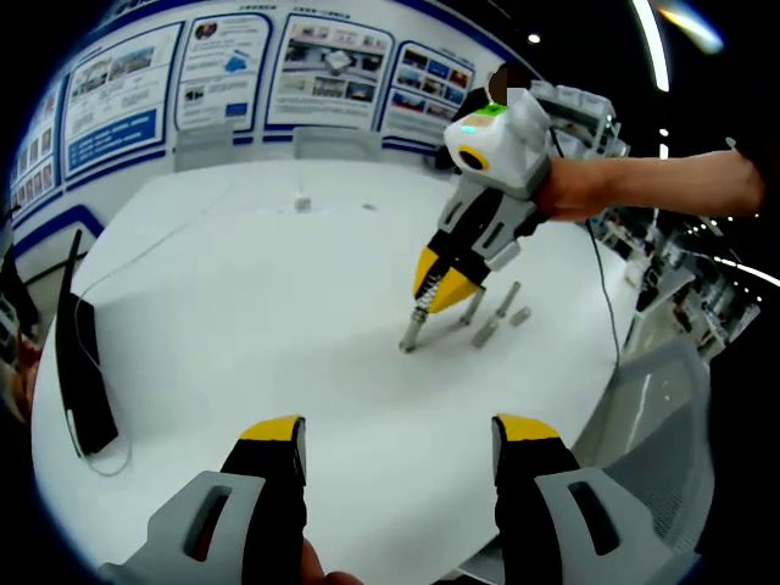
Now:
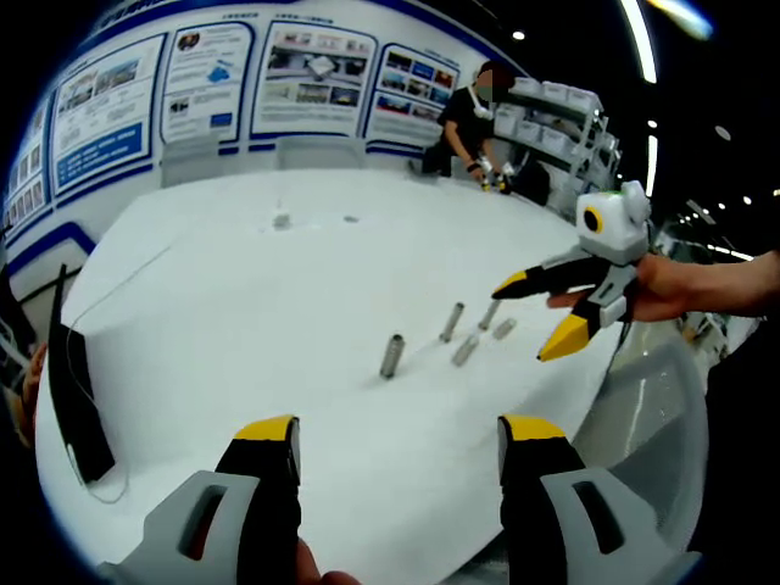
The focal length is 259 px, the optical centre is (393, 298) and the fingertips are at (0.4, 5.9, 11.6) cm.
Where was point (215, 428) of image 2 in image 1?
[222, 402]
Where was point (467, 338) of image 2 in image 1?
[486, 322]
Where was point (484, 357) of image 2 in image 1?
[501, 343]
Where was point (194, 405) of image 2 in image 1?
[201, 378]
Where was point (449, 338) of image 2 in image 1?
[469, 321]
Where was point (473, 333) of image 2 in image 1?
[492, 318]
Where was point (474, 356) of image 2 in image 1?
[491, 341]
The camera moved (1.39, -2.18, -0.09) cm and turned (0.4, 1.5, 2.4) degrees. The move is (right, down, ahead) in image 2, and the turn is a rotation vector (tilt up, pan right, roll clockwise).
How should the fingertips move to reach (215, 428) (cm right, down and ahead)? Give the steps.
In image 1: (222, 402)
Lens distortion: too large to triangulate
Depth ≈ 17.5 cm
Right of the camera ≈ -16.6 cm
Down from the camera ≈ 12.0 cm
Offset = (right, down, depth) - fingertips = (-16.6, 12.0, 17.5) - (0.4, 5.9, 11.6) = (-17.0, 6.1, 5.9) cm
Between the fingers? no
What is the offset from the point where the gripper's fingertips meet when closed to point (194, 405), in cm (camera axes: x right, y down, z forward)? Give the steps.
In image 1: (201, 378)
Lens distortion: too large to triangulate
Depth ≈ 18.3 cm
Right of the camera ≈ -19.8 cm
Down from the camera ≈ 10.6 cm
Offset = (right, down, depth) - fingertips = (-19.8, 10.6, 18.3) - (0.4, 5.9, 11.6) = (-20.2, 4.7, 6.7) cm
Between the fingers? no
